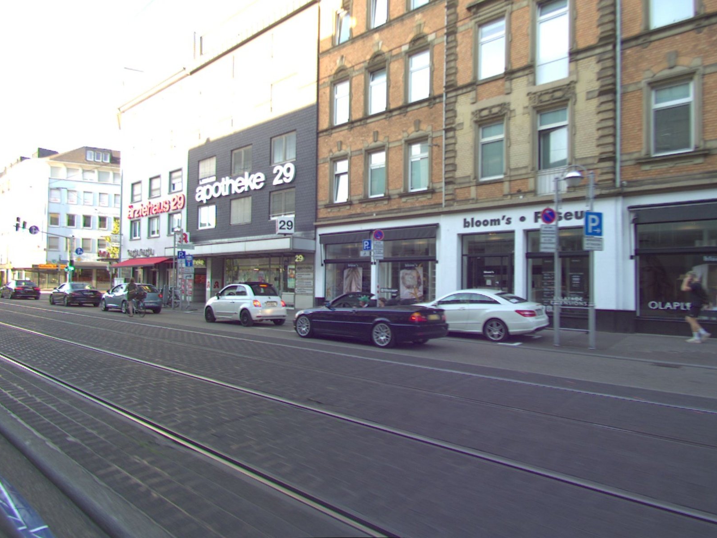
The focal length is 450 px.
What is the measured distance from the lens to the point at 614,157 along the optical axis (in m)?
13.9

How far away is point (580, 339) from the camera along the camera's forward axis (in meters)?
12.4

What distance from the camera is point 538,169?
15.7 m

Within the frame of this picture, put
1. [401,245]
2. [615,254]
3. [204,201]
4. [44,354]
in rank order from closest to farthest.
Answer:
[44,354] → [615,254] → [401,245] → [204,201]

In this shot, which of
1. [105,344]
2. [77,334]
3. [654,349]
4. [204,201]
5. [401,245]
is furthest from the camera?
[204,201]

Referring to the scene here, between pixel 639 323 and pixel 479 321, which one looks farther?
pixel 639 323

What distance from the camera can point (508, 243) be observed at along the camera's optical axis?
19098mm

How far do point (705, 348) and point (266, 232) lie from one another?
20292mm

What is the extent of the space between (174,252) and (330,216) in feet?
41.9

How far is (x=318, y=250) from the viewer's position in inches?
897

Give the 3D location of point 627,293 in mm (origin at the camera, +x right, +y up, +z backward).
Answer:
(8299, -731, -13831)

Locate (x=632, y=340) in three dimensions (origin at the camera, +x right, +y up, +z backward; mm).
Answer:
(7371, -1864, -12070)

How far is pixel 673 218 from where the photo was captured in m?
12.9

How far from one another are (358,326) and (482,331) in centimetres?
388

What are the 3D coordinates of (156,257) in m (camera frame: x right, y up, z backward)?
(-15.54, 0.85, -34.36)

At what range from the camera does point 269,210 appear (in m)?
25.4

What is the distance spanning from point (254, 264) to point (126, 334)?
1481 cm

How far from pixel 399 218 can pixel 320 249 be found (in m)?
5.13

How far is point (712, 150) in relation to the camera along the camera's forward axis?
1248cm

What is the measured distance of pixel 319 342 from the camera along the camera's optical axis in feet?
37.4

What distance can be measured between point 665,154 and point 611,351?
6.49m

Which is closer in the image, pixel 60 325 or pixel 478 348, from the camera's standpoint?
pixel 478 348

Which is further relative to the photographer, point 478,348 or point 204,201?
point 204,201
